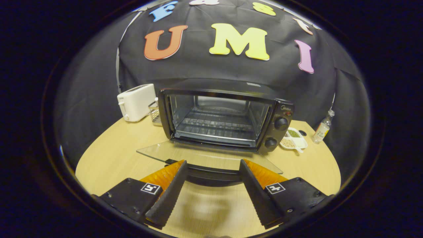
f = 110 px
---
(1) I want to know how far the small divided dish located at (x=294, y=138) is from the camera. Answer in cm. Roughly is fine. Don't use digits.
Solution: Thirty-six centimetres.
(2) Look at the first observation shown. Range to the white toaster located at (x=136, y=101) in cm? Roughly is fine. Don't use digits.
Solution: Thirty-nine centimetres.
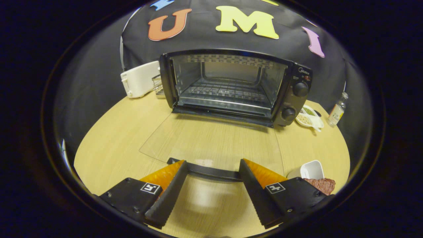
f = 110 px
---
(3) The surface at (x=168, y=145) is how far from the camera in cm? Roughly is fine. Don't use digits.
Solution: Twenty-two centimetres.
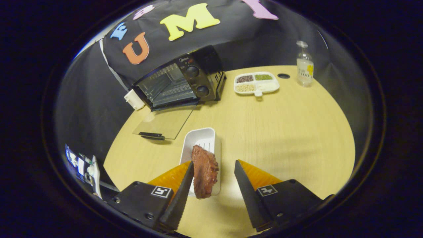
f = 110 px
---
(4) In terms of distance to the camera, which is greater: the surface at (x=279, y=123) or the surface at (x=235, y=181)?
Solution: The surface at (x=279, y=123).
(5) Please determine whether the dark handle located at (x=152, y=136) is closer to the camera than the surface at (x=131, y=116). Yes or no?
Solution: Yes.
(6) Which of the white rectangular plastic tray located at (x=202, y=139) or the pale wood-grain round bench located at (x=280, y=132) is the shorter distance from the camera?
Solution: The pale wood-grain round bench.
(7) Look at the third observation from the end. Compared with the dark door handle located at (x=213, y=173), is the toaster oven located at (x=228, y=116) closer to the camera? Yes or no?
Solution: No.
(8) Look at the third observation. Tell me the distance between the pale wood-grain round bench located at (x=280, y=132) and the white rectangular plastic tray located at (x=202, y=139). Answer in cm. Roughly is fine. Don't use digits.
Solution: Eighteen centimetres.
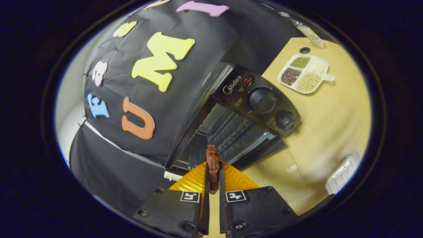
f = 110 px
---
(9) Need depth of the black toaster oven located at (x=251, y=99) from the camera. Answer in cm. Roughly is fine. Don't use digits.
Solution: Thirteen centimetres.
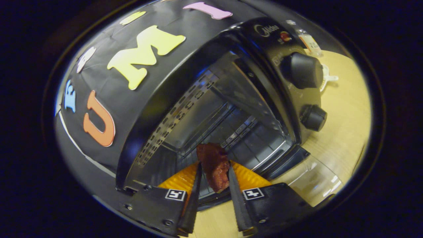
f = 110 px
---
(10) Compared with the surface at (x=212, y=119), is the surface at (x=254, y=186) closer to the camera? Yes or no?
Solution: Yes.
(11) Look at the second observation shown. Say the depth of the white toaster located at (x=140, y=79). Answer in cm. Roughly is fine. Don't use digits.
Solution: Thirty-six centimetres.
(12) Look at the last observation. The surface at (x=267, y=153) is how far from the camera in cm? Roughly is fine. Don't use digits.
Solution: Thirteen centimetres.
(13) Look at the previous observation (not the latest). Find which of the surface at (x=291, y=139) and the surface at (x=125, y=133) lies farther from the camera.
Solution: The surface at (x=125, y=133).
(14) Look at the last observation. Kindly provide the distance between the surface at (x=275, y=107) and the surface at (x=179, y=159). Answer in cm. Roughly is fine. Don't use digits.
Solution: Twenty-eight centimetres.
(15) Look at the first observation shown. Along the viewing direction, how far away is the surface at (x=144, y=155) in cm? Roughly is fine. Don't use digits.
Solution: Twenty-seven centimetres.
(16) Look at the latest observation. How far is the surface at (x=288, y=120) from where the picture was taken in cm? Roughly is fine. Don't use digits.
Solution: Nine centimetres.
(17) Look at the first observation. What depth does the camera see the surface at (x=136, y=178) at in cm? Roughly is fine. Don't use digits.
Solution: Eighteen centimetres.
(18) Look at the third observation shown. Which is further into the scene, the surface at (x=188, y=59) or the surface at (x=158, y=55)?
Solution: The surface at (x=158, y=55).
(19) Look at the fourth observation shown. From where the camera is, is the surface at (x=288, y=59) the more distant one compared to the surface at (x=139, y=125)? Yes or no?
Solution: No.
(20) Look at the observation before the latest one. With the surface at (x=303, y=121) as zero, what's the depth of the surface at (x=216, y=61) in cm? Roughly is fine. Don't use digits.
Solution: Twenty-eight centimetres.
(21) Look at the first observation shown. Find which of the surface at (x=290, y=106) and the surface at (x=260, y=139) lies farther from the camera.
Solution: The surface at (x=260, y=139).
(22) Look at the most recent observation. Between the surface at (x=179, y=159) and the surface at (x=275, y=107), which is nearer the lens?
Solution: The surface at (x=275, y=107).
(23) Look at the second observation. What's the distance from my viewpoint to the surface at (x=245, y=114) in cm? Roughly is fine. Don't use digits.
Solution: Twenty-six centimetres.
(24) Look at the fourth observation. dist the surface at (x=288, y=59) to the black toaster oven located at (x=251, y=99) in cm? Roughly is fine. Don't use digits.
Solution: Forty centimetres.
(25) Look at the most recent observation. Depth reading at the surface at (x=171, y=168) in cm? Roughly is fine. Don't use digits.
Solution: Twenty-four centimetres.
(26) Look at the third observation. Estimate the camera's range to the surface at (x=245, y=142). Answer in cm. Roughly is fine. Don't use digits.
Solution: Twenty-two centimetres.
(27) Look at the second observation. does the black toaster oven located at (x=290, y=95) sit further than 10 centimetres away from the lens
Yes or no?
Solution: Yes.
